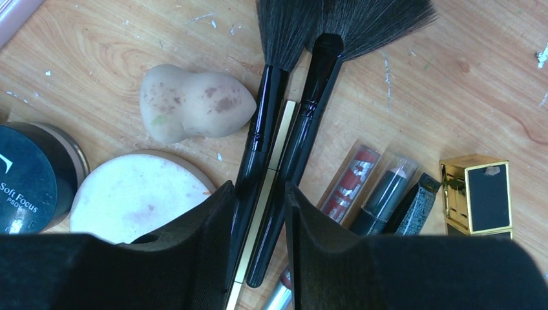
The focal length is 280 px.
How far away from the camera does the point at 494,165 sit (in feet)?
0.460

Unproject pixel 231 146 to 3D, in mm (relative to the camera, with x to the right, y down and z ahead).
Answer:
(-24, -4, 163)

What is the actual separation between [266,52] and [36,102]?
5.40 inches

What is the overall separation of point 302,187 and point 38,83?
165 millimetres

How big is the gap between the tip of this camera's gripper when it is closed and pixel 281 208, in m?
0.020

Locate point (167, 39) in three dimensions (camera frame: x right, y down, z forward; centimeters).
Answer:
(-5.8, -6.4, 15.5)

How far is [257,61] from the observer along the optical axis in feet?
0.511

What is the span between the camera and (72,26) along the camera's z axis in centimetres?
15.4

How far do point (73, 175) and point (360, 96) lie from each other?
0.546 ft

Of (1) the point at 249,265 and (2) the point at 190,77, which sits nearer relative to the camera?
(2) the point at 190,77

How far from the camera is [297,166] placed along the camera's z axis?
0.509ft

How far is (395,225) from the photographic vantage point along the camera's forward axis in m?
0.152

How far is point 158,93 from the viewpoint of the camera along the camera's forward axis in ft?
0.409

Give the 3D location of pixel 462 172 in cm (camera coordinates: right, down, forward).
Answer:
(10.0, 1.0, 14.4)

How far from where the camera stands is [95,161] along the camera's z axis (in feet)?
0.542

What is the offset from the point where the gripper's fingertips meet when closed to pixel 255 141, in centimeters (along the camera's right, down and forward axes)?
(-0.3, -2.6, 0.2)

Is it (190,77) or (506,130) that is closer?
(190,77)

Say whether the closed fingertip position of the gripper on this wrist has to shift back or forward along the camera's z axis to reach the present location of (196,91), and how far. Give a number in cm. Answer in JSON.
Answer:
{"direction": "back", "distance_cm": 2.2}

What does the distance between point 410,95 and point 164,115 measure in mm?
132

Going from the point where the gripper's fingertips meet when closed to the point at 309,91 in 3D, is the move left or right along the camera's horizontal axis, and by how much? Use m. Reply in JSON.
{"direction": "right", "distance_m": 0.027}

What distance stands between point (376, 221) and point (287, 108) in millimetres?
79

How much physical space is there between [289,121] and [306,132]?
0.039 feet

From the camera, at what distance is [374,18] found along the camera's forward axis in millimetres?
145

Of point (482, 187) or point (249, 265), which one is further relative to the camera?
point (249, 265)

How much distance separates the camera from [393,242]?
0.033 meters
